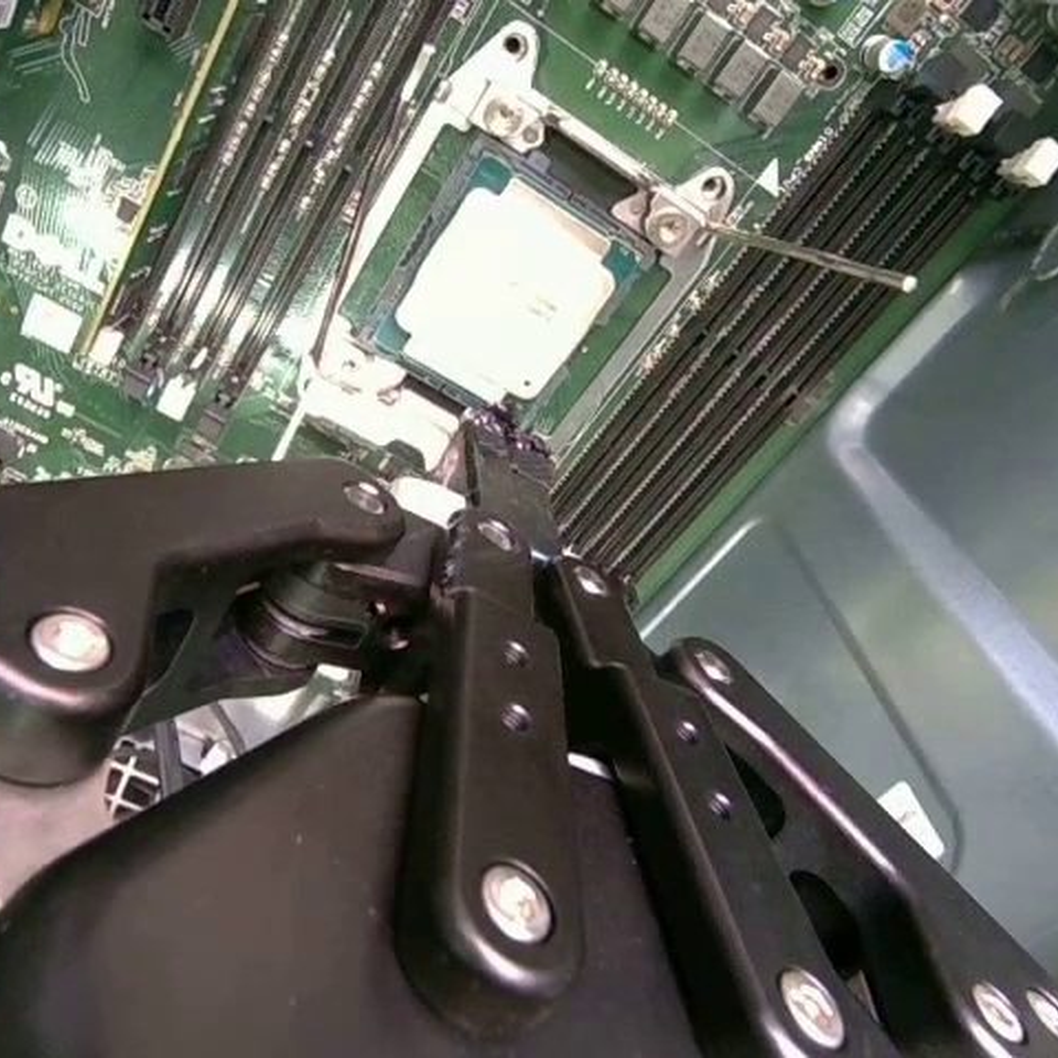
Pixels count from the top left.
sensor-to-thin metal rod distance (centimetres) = 16
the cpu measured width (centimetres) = 4
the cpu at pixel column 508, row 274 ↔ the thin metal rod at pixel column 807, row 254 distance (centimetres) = 7
